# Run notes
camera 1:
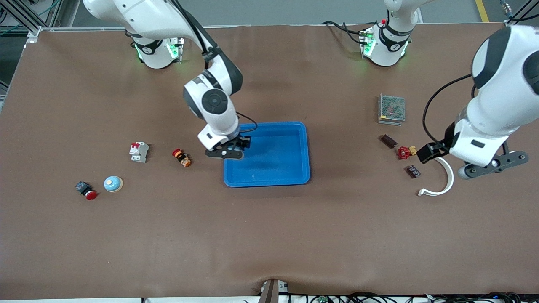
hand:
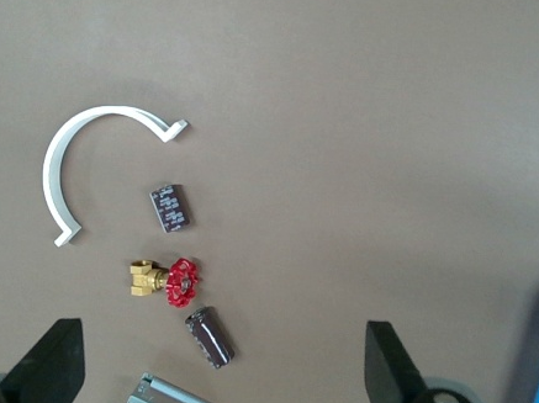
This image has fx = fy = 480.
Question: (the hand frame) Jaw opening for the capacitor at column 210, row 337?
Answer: Approx. 34 millimetres.

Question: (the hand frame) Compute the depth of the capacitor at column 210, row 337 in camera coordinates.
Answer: Approx. 523 millimetres.

